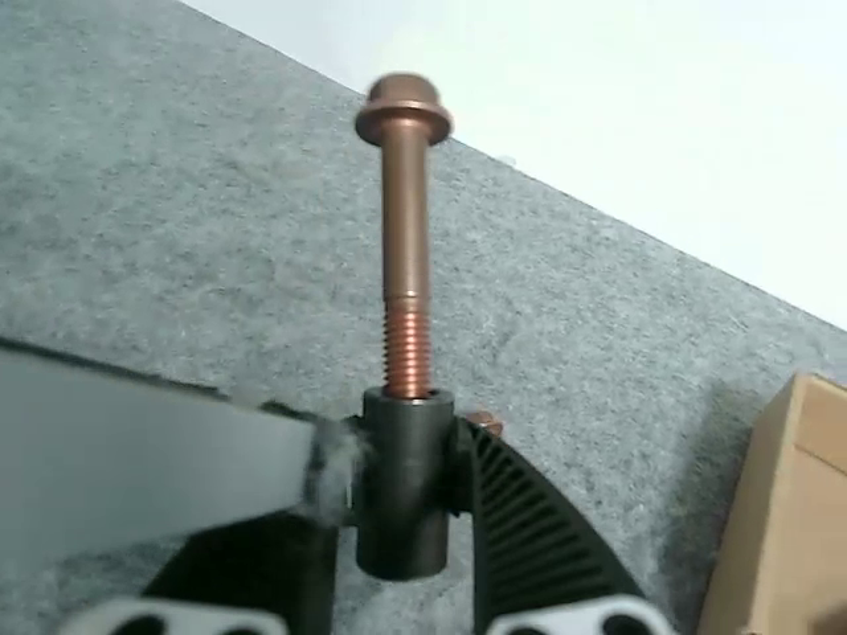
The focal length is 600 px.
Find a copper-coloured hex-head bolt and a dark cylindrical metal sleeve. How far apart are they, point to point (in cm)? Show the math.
Copper-coloured hex-head bolt: at (401, 119), depth ≈ 11.5 cm
Dark cylindrical metal sleeve: at (399, 503), depth ≈ 10.5 cm
Gap in the image plane ≈ 7.1 cm
Depth gap = 11.5 - 10.5 = 1.0 cm
Straight-line distance = √(gap in the image plane² + depth gap²) = √(7.1² + 1.0²) = 7.2 cm
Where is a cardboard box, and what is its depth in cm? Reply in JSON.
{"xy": [792, 562], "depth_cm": 24.8}
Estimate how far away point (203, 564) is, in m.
0.076
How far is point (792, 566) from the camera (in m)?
0.246
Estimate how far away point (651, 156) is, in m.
0.415
